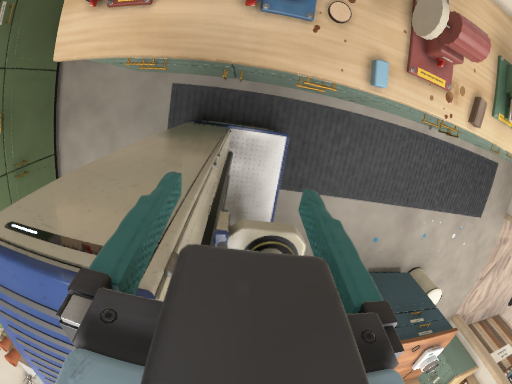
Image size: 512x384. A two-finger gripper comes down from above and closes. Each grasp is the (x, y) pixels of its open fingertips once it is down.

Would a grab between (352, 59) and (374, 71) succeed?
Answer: No

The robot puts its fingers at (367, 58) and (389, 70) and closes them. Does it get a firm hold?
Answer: Yes

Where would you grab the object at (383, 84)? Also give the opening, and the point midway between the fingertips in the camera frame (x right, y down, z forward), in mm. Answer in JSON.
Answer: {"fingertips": [[367, 61], [389, 70]], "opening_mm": 80, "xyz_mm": [363, -373, 624]}

